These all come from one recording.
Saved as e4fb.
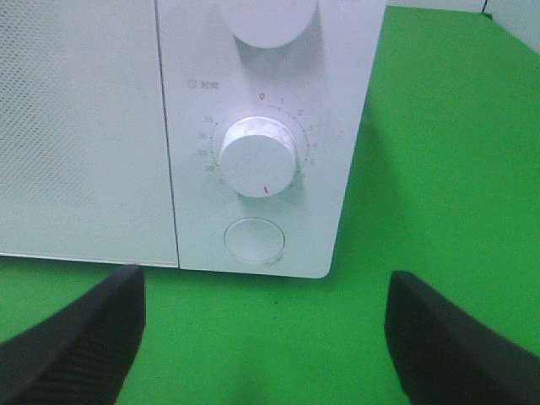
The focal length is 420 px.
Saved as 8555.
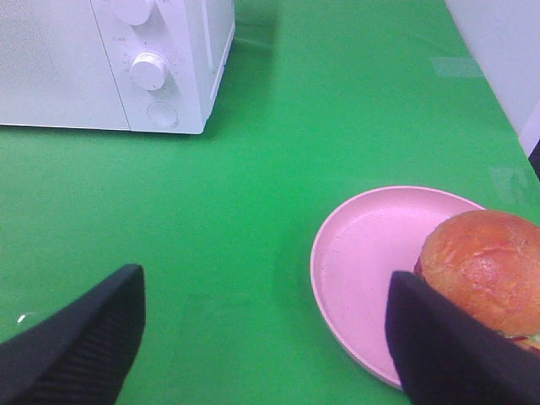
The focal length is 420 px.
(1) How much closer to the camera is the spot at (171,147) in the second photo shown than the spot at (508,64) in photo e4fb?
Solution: 12.7 centimetres.
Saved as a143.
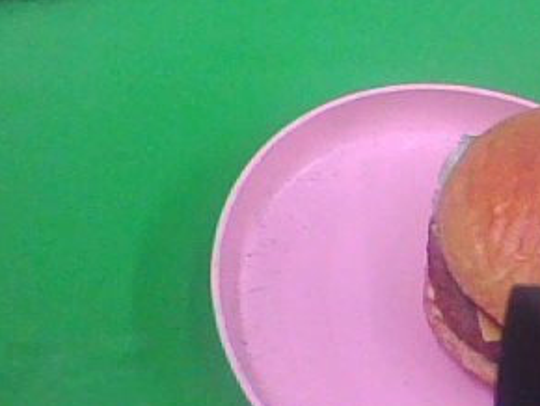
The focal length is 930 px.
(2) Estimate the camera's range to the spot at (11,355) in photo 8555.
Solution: 7.3 centimetres.
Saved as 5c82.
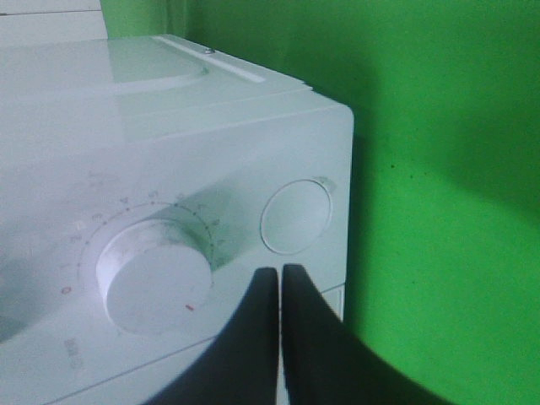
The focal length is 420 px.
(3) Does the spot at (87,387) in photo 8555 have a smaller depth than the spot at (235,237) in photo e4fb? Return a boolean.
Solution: True
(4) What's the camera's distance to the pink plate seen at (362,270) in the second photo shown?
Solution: 40.4 centimetres.
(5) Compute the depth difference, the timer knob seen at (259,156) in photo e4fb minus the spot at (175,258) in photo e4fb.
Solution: -6.4 centimetres.
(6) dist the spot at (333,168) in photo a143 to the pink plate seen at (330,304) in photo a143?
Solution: 7.3 centimetres.
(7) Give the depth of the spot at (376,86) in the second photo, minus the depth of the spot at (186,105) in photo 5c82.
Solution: 44.6 centimetres.
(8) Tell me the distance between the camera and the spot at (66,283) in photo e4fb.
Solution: 26.6 centimetres.
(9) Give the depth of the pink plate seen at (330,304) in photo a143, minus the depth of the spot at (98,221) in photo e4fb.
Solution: 16.1 centimetres.
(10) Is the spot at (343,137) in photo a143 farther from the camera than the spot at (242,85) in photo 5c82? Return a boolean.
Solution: True
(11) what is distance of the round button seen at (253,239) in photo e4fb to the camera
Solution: 24.3 centimetres.
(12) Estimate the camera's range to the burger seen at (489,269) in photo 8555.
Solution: 29.2 centimetres.
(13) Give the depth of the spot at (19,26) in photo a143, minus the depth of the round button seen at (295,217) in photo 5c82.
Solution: 33.2 centimetres.
